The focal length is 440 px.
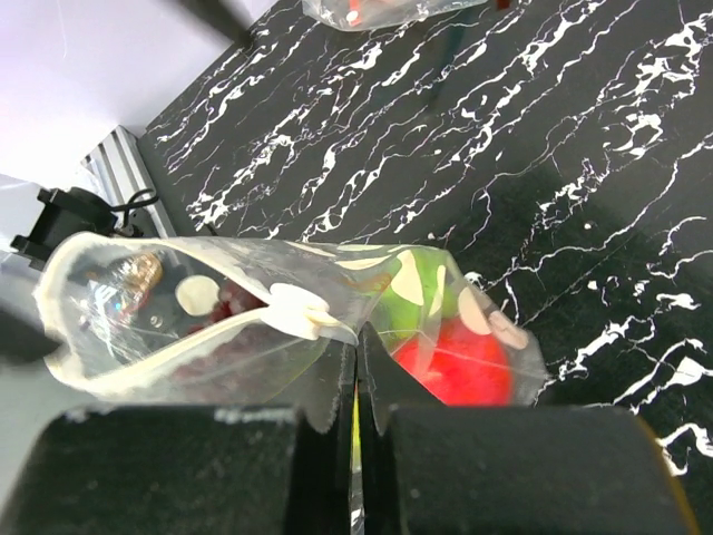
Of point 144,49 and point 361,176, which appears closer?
point 361,176

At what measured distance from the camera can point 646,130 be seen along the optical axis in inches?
13.63

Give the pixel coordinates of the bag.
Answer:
(224, 323)

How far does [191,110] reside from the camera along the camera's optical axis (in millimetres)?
627

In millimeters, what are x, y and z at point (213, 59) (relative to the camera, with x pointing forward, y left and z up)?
(656, 224, 322)

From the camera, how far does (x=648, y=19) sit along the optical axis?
0.381 metres

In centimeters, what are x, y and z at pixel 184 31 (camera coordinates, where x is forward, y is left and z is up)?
(64.5, 26.4, 35.9)

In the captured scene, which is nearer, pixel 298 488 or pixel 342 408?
pixel 298 488

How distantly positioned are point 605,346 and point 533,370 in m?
0.052

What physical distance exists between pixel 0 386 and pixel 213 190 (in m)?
0.389

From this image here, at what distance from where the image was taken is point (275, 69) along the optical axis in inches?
22.77

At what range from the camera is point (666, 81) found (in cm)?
35.4

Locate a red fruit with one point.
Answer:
(457, 361)

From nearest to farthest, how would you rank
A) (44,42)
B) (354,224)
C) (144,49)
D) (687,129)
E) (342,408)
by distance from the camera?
(342,408) → (687,129) → (354,224) → (44,42) → (144,49)

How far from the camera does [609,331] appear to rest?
306mm

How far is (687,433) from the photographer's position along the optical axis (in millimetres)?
268

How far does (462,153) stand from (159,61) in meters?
0.512

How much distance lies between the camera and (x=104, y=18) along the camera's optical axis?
1.916 feet

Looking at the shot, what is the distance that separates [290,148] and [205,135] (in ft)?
0.513
